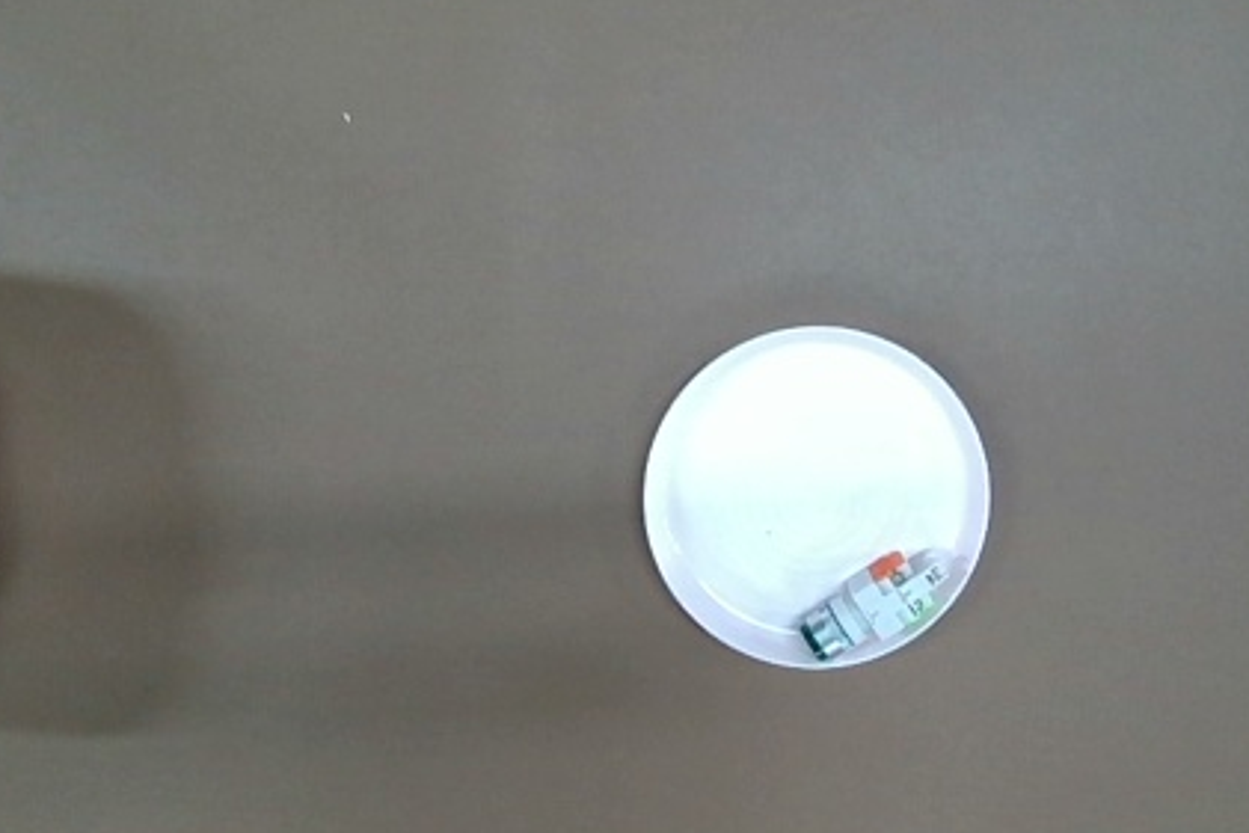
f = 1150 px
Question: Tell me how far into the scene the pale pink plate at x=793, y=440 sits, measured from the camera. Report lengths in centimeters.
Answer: about 62.2 centimeters

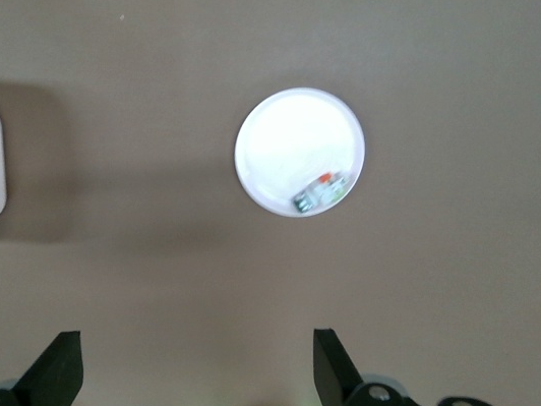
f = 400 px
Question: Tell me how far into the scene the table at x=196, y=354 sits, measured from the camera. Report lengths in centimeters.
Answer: about 67.5 centimeters

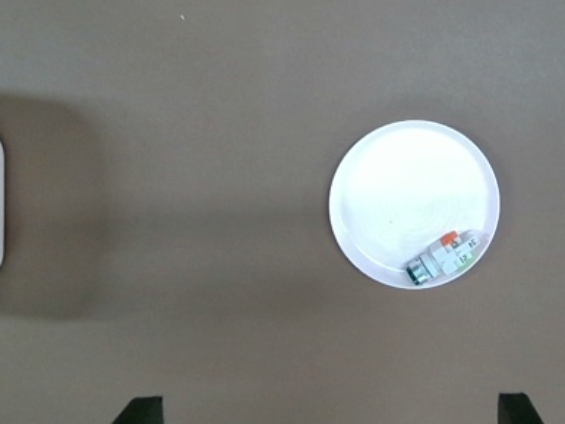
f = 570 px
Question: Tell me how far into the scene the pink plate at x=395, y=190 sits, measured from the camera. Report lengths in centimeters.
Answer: about 62.4 centimeters

